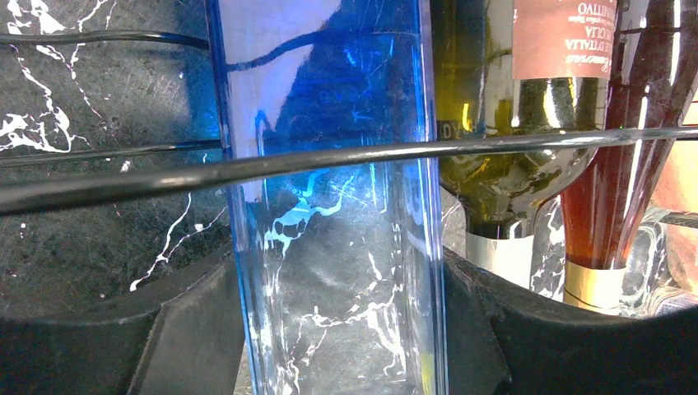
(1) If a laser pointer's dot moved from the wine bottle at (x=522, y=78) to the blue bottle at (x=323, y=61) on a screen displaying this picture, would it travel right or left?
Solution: left
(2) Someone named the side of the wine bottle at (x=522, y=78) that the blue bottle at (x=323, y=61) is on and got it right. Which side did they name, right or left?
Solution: left
